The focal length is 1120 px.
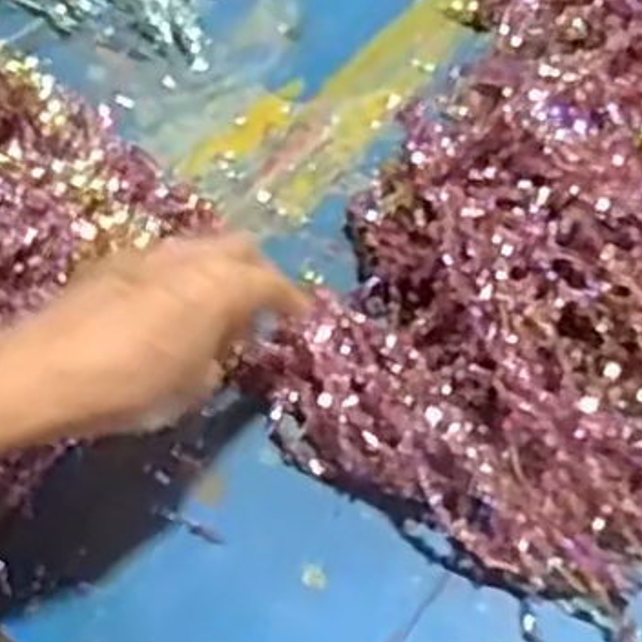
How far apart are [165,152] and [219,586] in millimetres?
277

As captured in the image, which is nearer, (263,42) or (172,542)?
(172,542)

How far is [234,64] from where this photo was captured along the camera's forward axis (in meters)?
0.689

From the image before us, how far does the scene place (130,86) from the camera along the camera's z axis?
67.7 cm

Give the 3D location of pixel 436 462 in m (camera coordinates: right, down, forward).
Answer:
(0.046, 0.057, 0.469)

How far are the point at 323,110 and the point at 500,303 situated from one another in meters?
0.225

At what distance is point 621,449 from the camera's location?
48.6cm

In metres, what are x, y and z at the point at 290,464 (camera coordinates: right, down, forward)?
(-0.014, 0.062, 0.495)

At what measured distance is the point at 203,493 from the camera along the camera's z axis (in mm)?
480

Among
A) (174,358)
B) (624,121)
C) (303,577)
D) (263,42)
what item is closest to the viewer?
(174,358)

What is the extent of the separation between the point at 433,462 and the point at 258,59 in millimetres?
328

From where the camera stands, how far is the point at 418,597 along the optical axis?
1.496 feet

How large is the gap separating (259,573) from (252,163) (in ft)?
0.843

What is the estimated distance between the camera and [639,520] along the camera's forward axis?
0.468 m

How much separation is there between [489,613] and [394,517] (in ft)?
0.181

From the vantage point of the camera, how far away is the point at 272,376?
506 mm

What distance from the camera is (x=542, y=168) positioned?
20.42 inches

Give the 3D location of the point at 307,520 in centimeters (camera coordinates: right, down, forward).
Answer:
(-0.7, 8.3, 47.8)

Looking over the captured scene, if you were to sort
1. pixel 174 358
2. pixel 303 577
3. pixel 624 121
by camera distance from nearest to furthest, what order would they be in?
pixel 174 358 < pixel 303 577 < pixel 624 121

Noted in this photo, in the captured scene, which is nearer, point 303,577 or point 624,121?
point 303,577

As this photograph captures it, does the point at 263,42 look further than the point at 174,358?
Yes

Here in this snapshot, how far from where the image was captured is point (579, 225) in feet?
1.652

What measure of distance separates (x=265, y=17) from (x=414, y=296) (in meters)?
0.277
